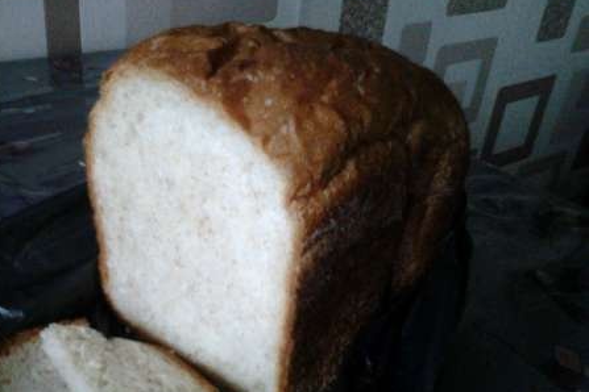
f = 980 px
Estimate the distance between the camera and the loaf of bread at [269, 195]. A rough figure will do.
Around 15 inches

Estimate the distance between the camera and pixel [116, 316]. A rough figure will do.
Around 20 inches

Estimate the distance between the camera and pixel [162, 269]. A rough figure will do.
Around 18 inches

